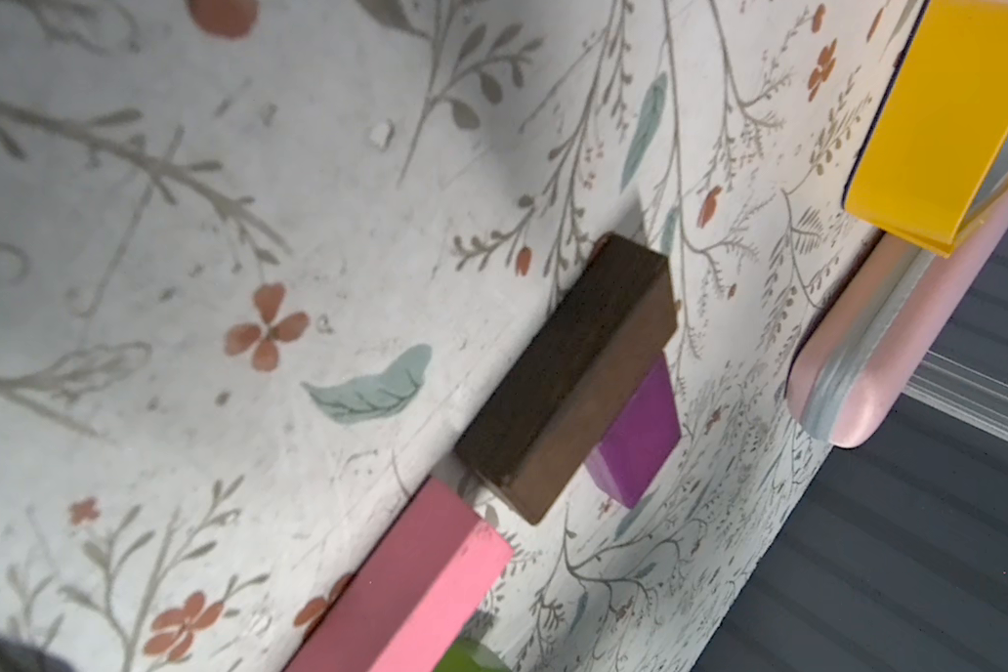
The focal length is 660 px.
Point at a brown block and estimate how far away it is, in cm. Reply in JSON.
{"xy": [576, 376], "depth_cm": 13.8}
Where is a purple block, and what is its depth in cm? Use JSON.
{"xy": [635, 449], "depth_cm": 18.5}
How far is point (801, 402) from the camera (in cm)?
35.6
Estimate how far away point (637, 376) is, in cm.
15.7
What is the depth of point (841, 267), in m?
0.339
